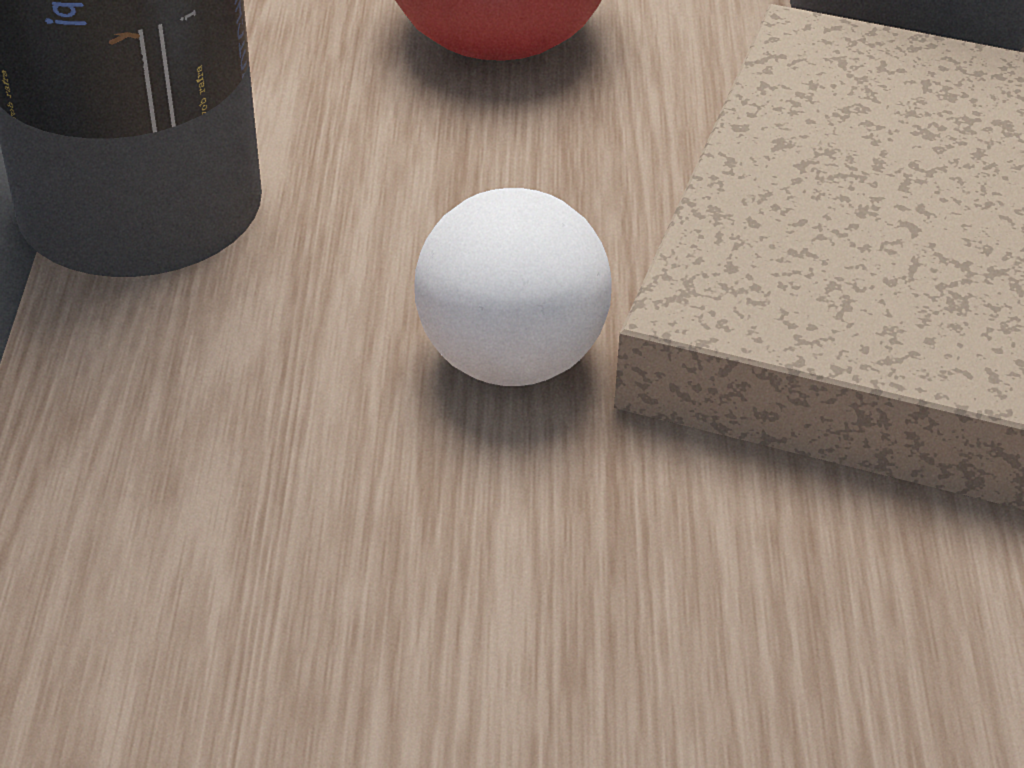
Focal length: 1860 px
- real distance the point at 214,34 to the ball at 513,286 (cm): 9.0
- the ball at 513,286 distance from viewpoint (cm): 38.3
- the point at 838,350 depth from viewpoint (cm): 38.8
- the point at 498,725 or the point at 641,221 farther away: point at 641,221
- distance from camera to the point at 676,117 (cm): 48.8
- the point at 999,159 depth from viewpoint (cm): 43.7
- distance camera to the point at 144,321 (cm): 42.7
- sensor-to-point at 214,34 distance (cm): 40.9
